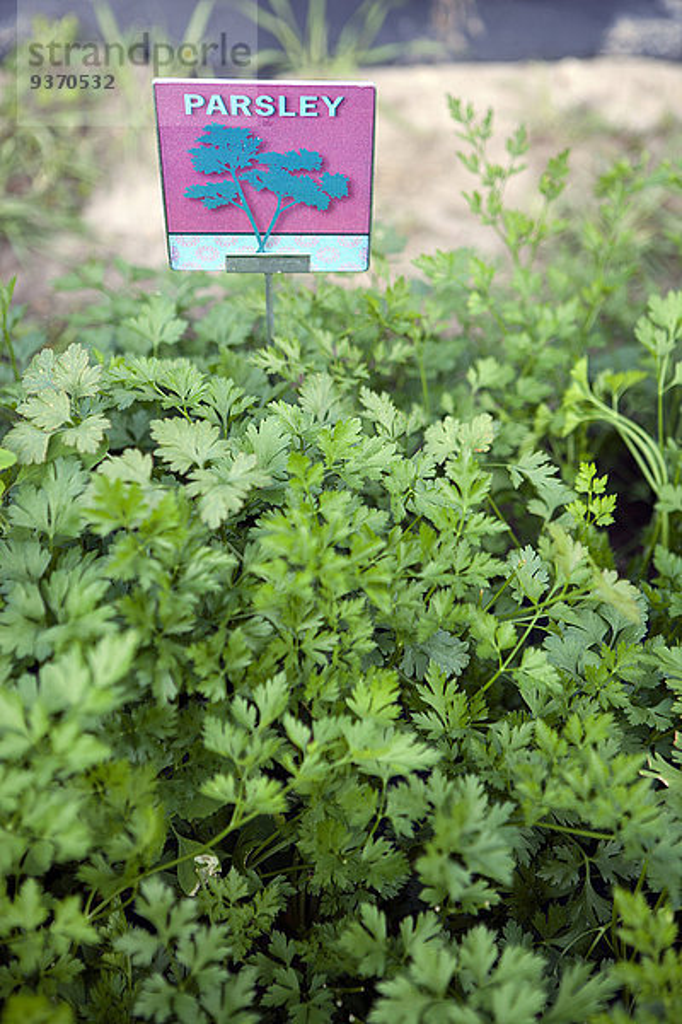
- Would the garden plant marker sign @ x=266, y=173 make it through a 2 inches-wide passage? True or false?
- false
- Looking at this photo, what's the depth of the garden plant marker sign @ x=266, y=173?
- 17.5 inches
- I need the width of the green stem @ x=178, y=859.
- 0.1 inches
- Report the depth value at the green stem @ x=178, y=859.
- 13.6 inches
